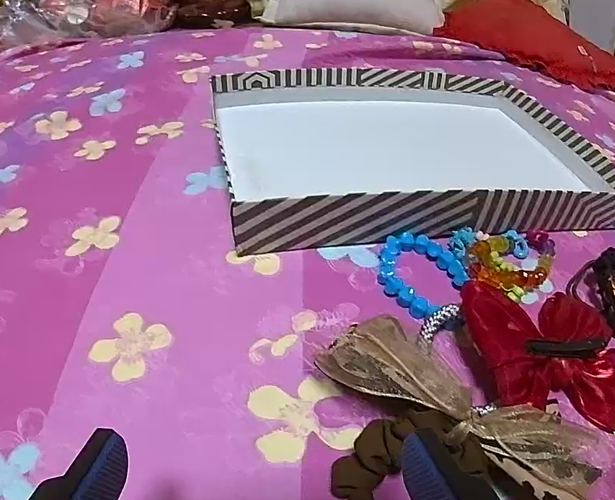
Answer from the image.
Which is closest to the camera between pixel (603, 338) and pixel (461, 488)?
pixel (461, 488)
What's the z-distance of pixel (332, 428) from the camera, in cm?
approximately 17.1 centimeters
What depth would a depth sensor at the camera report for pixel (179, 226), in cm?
approximately 26.8 centimeters
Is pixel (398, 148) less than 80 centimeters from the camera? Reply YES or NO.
YES
